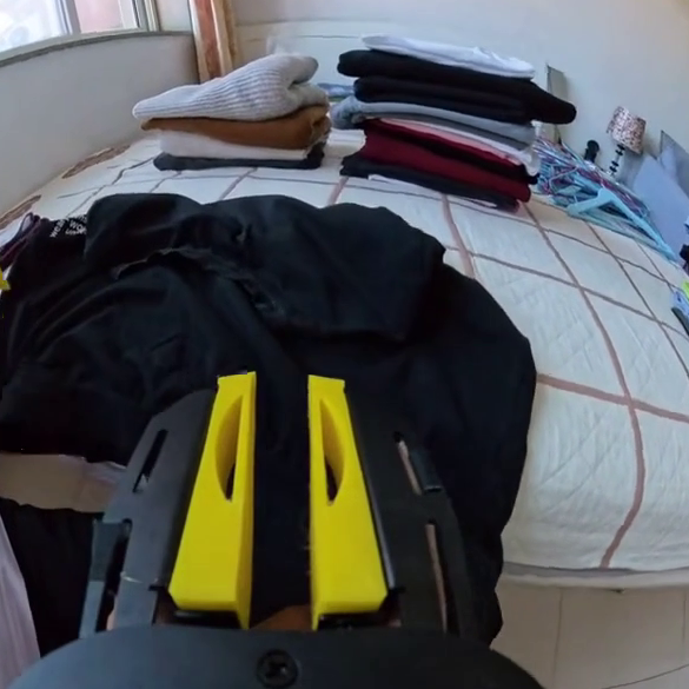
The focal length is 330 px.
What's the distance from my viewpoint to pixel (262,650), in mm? 36
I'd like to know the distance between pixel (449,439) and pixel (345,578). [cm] 19
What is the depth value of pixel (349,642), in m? 0.04
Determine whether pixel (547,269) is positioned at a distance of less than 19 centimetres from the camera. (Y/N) N
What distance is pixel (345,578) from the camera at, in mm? 56
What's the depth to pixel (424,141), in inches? 20
